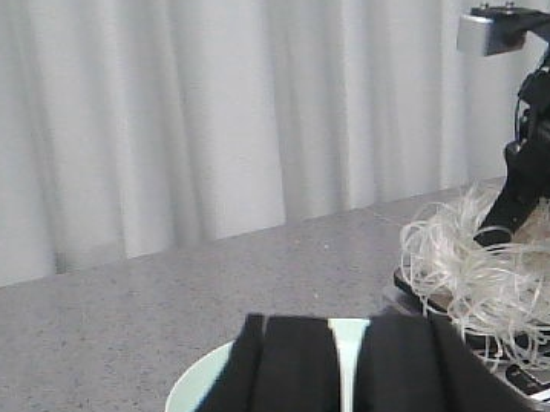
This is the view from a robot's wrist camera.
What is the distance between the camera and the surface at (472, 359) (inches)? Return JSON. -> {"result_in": 4}
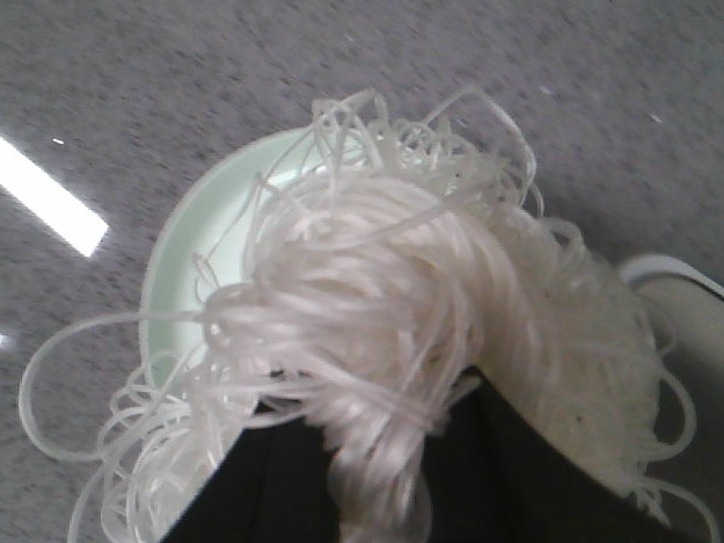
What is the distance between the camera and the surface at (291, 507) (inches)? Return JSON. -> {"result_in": 3}
